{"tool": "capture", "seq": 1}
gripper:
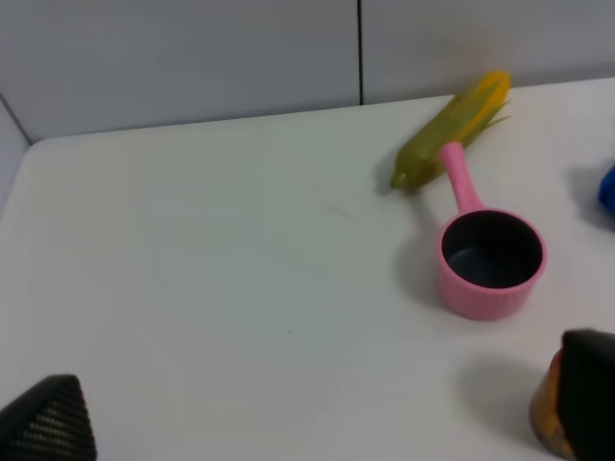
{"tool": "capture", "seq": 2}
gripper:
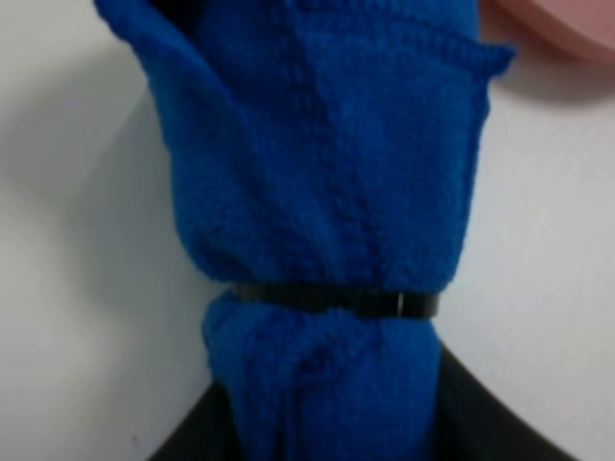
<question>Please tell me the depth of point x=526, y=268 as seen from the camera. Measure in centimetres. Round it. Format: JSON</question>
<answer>{"answer_cm": 17}</answer>
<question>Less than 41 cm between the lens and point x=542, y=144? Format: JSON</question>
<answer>{"answer": true}</answer>
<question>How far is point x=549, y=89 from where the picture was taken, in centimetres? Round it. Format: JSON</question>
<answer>{"answer_cm": 18}</answer>
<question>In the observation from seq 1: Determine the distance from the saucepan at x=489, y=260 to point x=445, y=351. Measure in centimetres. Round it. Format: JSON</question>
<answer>{"answer_cm": 10}</answer>
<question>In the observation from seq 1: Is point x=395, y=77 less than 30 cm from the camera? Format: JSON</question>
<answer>{"answer": false}</answer>
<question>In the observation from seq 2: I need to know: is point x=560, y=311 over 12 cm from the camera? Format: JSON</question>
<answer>{"answer": true}</answer>
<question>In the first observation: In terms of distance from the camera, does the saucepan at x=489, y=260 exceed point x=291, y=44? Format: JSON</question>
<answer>{"answer": false}</answer>
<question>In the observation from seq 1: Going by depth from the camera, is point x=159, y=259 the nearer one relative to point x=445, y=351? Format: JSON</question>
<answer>{"answer": false}</answer>
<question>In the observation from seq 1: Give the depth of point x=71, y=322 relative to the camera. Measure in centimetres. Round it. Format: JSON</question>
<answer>{"answer_cm": 57}</answer>
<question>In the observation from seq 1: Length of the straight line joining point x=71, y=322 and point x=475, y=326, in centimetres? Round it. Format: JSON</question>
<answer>{"answer_cm": 38}</answer>
